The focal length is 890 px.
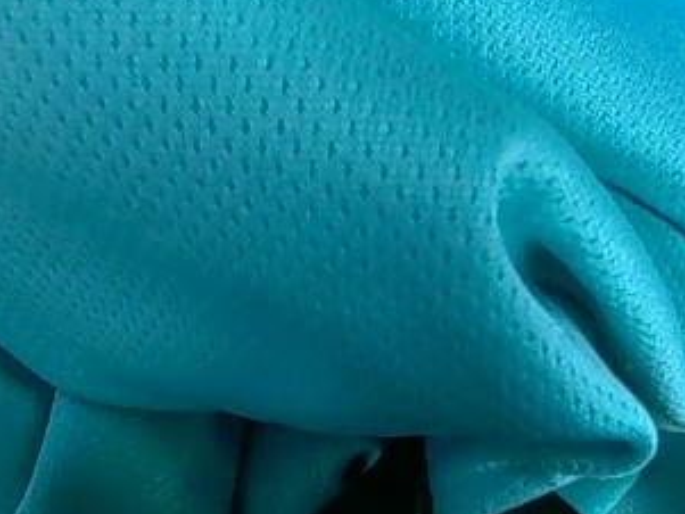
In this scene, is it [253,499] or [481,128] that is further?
[253,499]

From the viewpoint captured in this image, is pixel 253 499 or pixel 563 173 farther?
pixel 253 499

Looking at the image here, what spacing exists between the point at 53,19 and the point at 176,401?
4.4cm

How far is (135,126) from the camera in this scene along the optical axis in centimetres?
7.9

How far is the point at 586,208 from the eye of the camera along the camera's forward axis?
8.3 cm

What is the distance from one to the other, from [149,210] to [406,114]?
2.4cm

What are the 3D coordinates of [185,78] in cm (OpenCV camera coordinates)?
(-1.3, -1.5, 7.7)

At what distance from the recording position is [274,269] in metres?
0.081

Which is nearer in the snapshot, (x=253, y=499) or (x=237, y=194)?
(x=237, y=194)

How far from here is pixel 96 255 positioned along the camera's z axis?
88mm

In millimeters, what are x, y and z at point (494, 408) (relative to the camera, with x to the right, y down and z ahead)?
(14, 14, 83)

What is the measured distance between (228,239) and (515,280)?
0.084 ft

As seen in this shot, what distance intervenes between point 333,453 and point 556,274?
0.037m

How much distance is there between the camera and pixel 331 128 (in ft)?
0.251

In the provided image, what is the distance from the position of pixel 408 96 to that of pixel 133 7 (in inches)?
0.94

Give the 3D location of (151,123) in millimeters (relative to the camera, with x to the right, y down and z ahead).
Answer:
(-16, -11, 79)

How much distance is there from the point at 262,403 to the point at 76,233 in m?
0.026

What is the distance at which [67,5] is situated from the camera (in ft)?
0.254

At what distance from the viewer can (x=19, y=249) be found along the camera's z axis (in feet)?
0.300

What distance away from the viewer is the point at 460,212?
76mm

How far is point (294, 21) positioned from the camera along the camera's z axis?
0.258 feet
